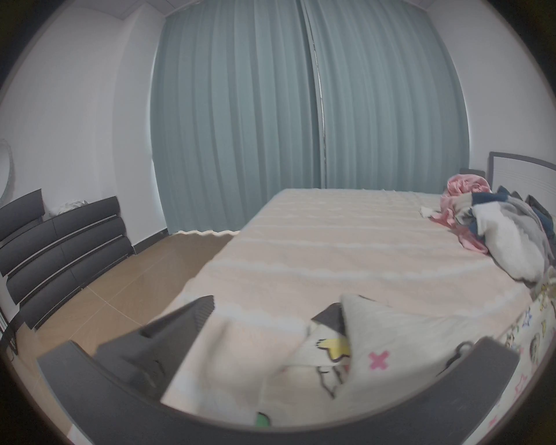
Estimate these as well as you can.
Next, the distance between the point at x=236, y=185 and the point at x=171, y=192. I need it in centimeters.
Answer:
73.1 centimeters
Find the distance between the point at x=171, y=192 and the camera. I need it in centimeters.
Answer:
133.1 centimeters
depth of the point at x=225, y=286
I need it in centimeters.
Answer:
16.6 centimeters
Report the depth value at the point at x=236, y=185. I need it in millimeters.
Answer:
1269 millimeters
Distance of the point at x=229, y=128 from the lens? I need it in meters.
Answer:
1.089 meters
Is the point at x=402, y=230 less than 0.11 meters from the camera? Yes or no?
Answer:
no
